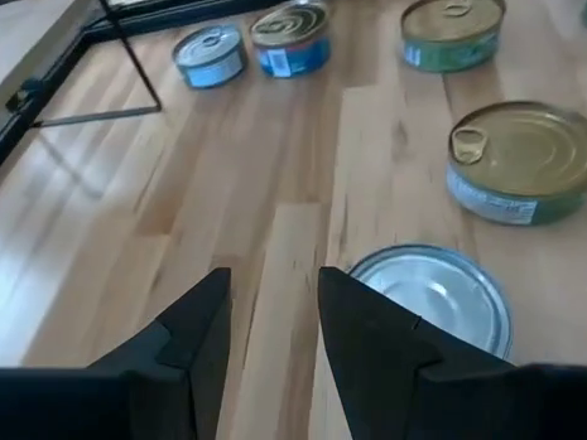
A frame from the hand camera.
Operator: Is the gripper lined up with the silver-lidded tuna can at (210, 57) to within 40 mm? Reply YES or NO.
Robot: NO.
Operator: The silver-lidded tin at (423, 275): still ahead of the fingertips after they advance 230 mm in the direction they face? Reply YES or NO.
Robot: NO.
Operator: State the lateral offset of the silver-lidded tin at (423, 275) with respect to the gripper tips. Measure in mm.
Robot: 88 mm right.
